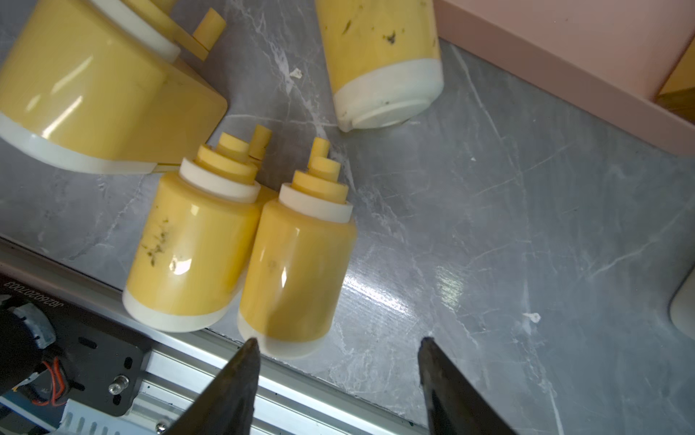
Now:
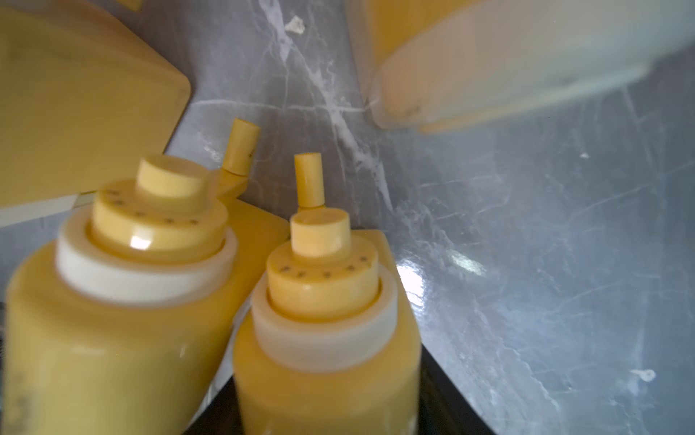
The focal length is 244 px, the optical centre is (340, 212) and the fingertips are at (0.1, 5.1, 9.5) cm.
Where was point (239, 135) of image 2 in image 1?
[259, 133]
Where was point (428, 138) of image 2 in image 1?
[377, 144]
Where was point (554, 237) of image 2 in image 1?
[461, 213]
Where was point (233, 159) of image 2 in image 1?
[254, 149]
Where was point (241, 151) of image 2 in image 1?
[260, 144]
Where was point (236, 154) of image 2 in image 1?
[256, 146]
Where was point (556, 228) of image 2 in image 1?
[461, 206]
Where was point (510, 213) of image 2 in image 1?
[431, 195]
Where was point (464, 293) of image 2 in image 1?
[405, 252]
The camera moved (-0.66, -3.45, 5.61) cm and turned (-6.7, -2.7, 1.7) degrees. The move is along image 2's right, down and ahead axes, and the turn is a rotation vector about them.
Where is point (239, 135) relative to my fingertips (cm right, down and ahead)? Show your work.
Same point in image 1: (259, 133)
Lens distortion: small, but non-square pixels can throw off triangulation
Estimated depth ≈ 9.3 cm
Right of the camera ≈ -3.8 cm
Down from the camera ≈ -2.7 cm
From the fingertips = (right, down, depth) − fingertips = (-3.8, -2.7, 9.3) − (0.1, 5.1, 9.5) = (-3.9, -7.8, -0.2) cm
Between the fingers? no
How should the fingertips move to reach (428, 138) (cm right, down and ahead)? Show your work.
Same point in image 1: (377, 144)
Lens distortion: small
Corrected for the turn = (377, 144) rotated by (6.7, 2.7, -1.7) degrees = (388, 110)
Shift in x = 388 − 428 = -40 px
Pixels from centre = 388 − 340 = 48 px
Depth = (focal length × move right − pixels from centre × move ahead) ÷ shift = (244 × (-0.66) − 48 × 5.61) ÷ (-40) = (-161.04 − 269.28) ÷ (-40) = -430.32 ÷ (-40) = 10.8 cm
Right of the camera ≈ 3.9 cm
Down from the camera ≈ -3.0 cm
From the fingertips = (right, down, depth) − fingertips = (3.9, -3.0, 10.8) − (0.1, 5.1, 9.5) = (3.8, -8.1, 1.3) cm
Between the fingers? no
